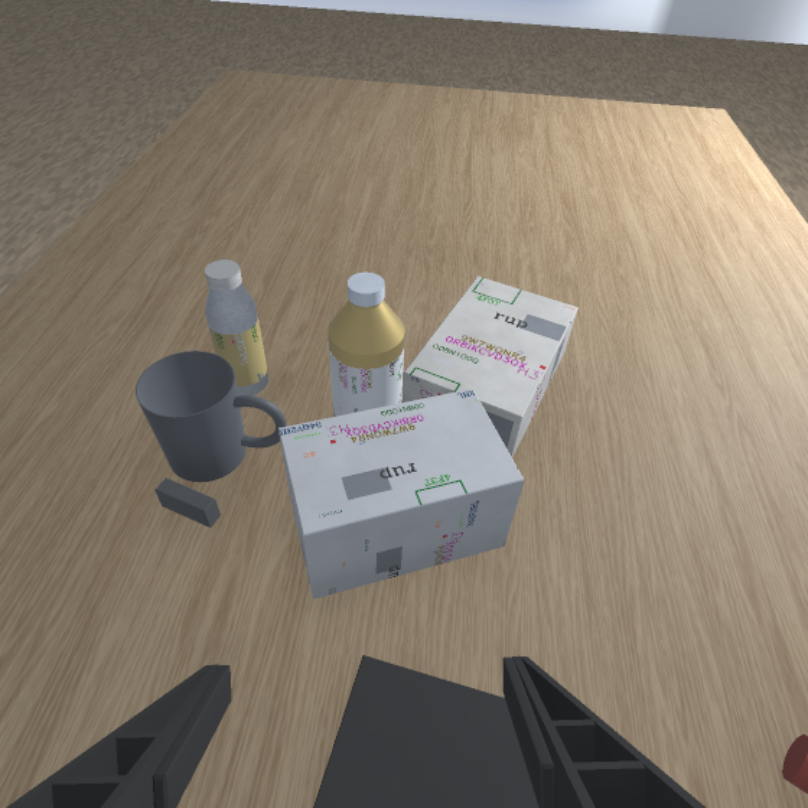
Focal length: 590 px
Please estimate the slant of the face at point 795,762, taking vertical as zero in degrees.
0
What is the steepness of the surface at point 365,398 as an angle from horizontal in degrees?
90
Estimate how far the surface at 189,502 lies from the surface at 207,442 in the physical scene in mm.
51
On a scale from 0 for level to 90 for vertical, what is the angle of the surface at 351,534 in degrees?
90
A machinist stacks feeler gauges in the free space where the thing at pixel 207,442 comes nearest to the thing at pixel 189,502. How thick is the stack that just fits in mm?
16
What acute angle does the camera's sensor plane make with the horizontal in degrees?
44
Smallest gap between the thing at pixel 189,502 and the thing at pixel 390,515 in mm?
60
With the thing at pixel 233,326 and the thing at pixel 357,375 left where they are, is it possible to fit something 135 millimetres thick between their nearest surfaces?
no
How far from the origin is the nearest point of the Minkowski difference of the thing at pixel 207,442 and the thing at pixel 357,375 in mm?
54
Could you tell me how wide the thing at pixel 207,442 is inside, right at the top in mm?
77
